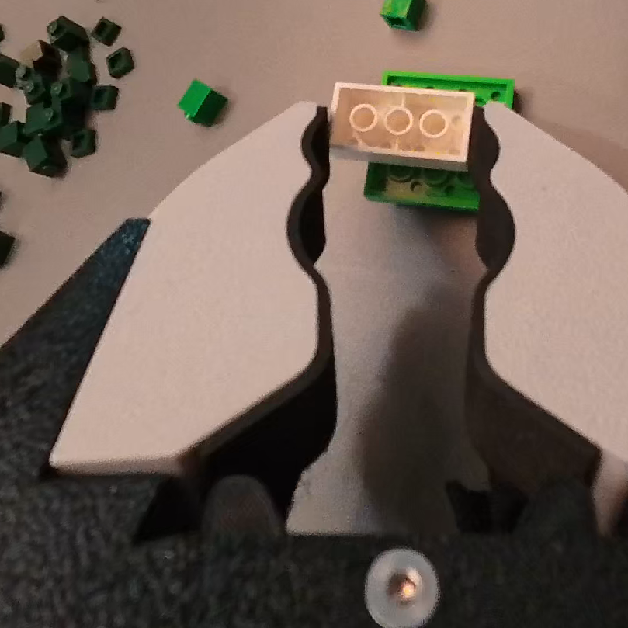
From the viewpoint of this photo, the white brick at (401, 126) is 0.134 meters away.
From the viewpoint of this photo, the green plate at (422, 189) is 0.141 meters away.
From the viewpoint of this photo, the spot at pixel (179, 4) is 0.193 meters away.
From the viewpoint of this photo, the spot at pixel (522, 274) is 0.083 meters away.
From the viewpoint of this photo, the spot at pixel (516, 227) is 0.089 meters away.
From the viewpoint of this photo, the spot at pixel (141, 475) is 0.070 meters away.
